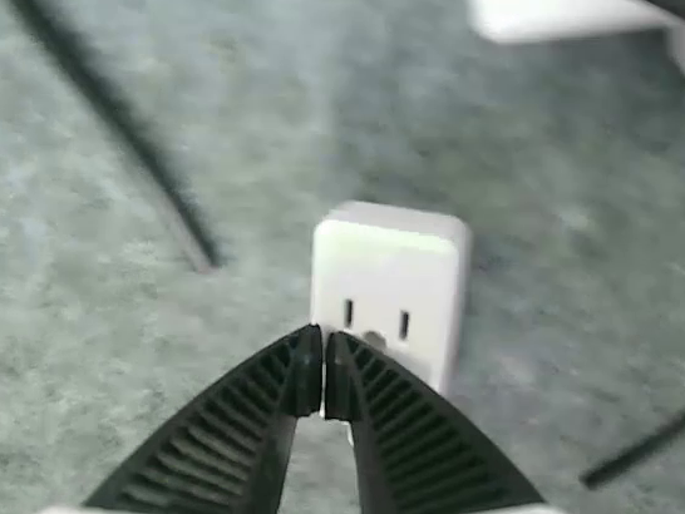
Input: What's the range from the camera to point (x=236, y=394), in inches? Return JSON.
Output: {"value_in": 4.0}
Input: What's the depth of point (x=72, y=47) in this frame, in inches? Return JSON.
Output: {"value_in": 4.9}
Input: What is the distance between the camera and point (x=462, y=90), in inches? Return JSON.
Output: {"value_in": 4.8}
